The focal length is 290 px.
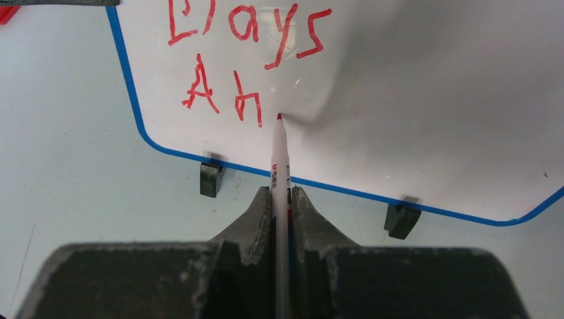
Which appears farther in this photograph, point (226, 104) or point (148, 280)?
point (226, 104)

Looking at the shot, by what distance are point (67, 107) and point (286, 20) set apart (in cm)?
21.1

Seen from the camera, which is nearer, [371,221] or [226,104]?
[226,104]

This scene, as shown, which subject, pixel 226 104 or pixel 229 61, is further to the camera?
pixel 226 104

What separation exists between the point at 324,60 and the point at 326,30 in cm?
1.5

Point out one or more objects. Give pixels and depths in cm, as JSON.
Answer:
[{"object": "red marker", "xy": [279, 157], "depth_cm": 15.0}]

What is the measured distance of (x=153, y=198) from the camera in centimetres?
23.2

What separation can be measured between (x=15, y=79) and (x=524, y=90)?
0.37 metres

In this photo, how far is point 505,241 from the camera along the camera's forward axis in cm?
23.3

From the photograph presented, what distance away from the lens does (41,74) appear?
0.798 ft

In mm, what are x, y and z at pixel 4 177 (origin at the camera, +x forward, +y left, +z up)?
(234, 231, -14)

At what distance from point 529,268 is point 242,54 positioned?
10.94 inches

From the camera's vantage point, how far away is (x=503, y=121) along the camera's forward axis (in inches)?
6.30

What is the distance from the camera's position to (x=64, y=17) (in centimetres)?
24.9

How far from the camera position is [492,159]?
0.18 meters

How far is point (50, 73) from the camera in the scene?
0.24m

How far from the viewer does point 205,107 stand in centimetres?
18.7

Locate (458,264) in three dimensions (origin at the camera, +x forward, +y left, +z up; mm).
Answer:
(34, -21, -12)
